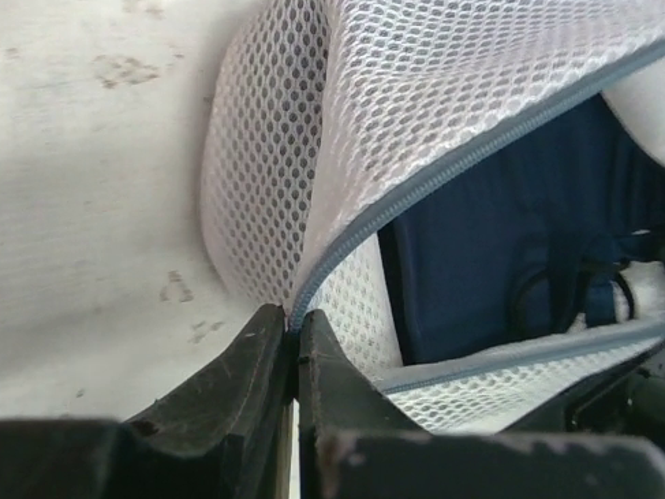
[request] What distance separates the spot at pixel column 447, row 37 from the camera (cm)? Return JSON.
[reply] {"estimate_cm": 15.5}
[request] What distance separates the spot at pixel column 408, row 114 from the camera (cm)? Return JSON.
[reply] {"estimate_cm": 13.8}
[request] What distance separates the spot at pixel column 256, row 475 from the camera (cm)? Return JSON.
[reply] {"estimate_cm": 7.6}
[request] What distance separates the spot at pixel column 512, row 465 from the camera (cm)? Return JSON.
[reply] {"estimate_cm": 3.2}
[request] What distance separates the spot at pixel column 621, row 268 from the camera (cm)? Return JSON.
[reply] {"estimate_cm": 22.9}
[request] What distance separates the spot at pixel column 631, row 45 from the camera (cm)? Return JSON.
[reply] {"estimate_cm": 14.1}
